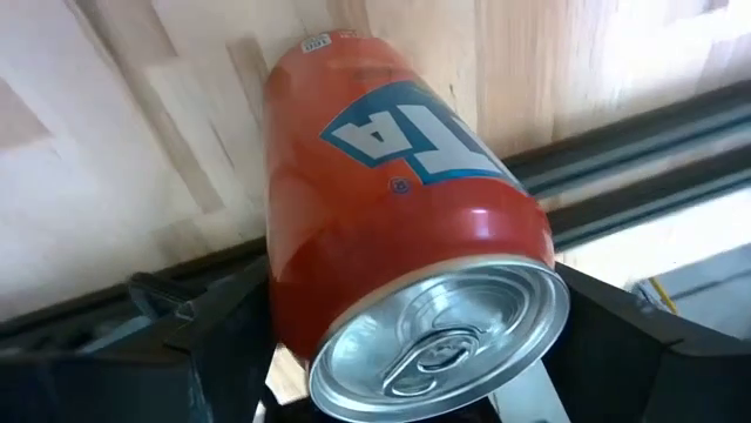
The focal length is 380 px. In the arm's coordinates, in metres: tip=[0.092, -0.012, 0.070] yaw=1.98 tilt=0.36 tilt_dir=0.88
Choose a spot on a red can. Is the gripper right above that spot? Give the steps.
Red can: pixel (420, 294)
Going straight down, the gripper lands at: (366, 131)
Offset right in the image ≈ -0.007 m (measured in the arm's xy plane; from this camera angle, the point appears right of the landing spot)
Offset up in the image ≈ 0.030 m (measured in the arm's xy plane; from this camera angle, the point appears below the landing spot)
Image right, in the arm's axes = (cos(yaw), sin(yaw)) = (cos(1.98), sin(1.98)) = (-0.398, 0.917)
Image up, in the arm's axes = (-sin(yaw), cos(yaw)) = (-0.917, -0.398)
Move = offset right × image right + offset up × image up = -0.007 × (-0.398, 0.917) + 0.030 × (-0.917, -0.398) = (-0.025, -0.018) m
New position = tip + move = (0.092, -0.012) + (-0.025, -0.018) = (0.067, -0.030) m
Distance to move = √((-0.025)² + (-0.018)²) = 0.031 m
Lined up (within 0.02 m)? 0.031 ≥ 0.02, so no
